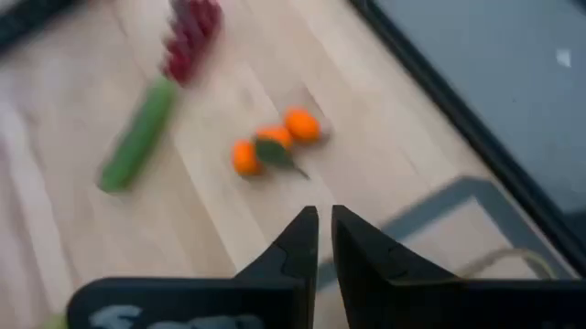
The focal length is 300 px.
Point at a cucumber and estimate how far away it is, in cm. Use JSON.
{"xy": [123, 167], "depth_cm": 36.4}
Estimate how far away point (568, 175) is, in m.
0.300
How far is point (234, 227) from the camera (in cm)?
35.2
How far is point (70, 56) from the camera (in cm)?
46.7
